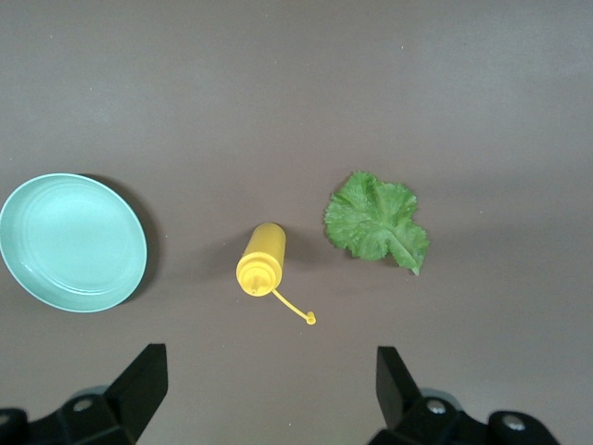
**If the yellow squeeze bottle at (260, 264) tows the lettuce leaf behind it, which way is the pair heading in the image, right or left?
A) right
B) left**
B)

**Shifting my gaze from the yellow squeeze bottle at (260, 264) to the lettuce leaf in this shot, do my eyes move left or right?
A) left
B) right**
B)

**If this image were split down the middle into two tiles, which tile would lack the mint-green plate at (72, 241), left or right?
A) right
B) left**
A)

